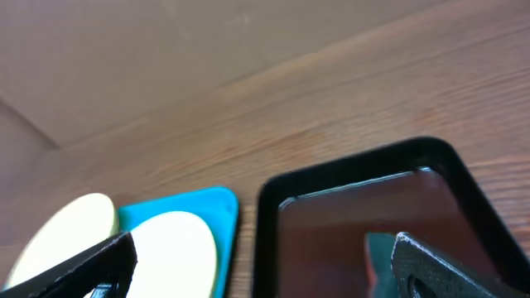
Prompt: how far sideways is the turquoise tray near (210, 203) from the tool tip
[1] 0.074 metres left
[2] 0.074 metres right
Response: [1]

Prompt: How far is the turquoise tray near (210, 203) beyond where the jaws currently end, along the gripper axis?
[1] 0.235 metres
[2] 0.446 metres
[3] 0.848 metres
[4] 1.611 metres
Response: [1]

